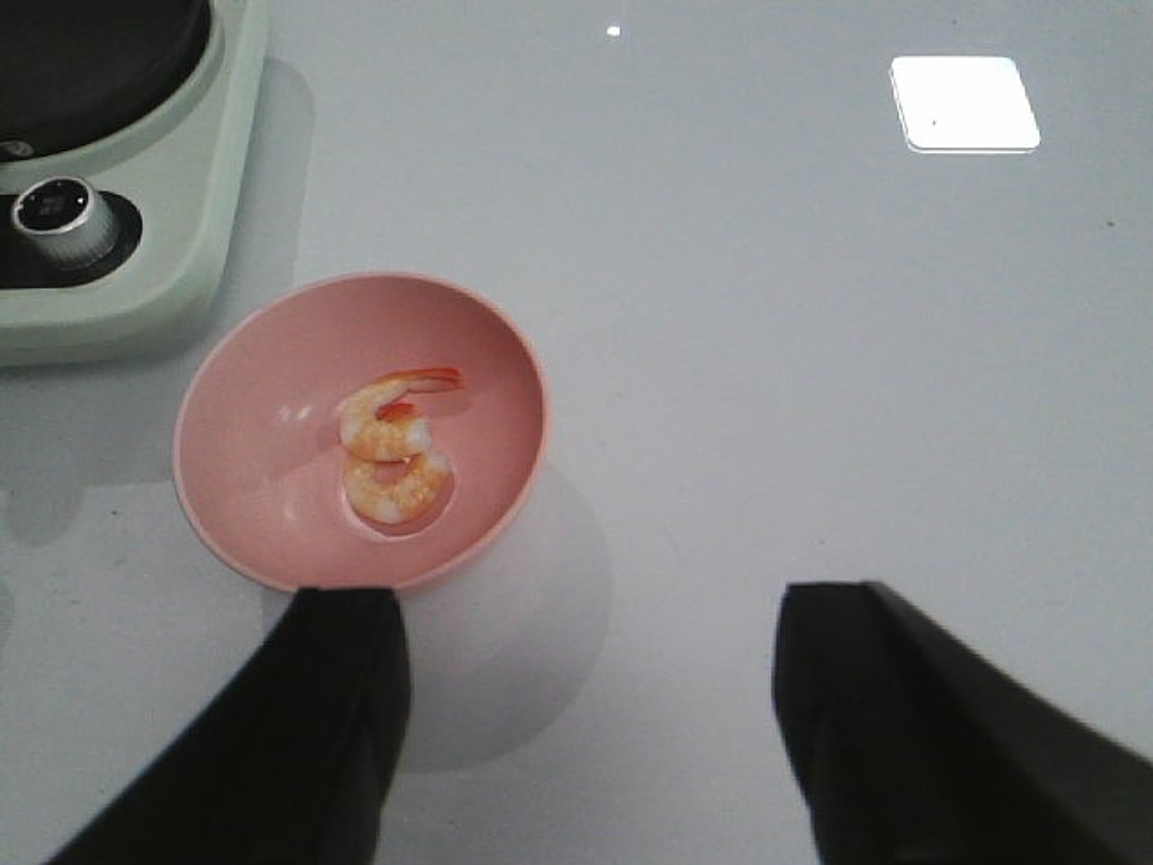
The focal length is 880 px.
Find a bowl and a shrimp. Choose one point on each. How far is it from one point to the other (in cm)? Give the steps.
Bowl: pixel (258, 451), depth ≈ 34.8 cm
Shrimp: pixel (382, 431), depth ≈ 35.6 cm
Difference in the image plane ≈ 4.7 cm
Depth difference = 35.6 − 34.8 = 0.8 cm
Distance = √(difference in the image plane² + depth difference²) = √(4.7² + 0.8²) = 4.8 cm
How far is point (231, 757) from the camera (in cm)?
7.6
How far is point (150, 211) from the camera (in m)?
0.371
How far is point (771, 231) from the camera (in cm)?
44.1
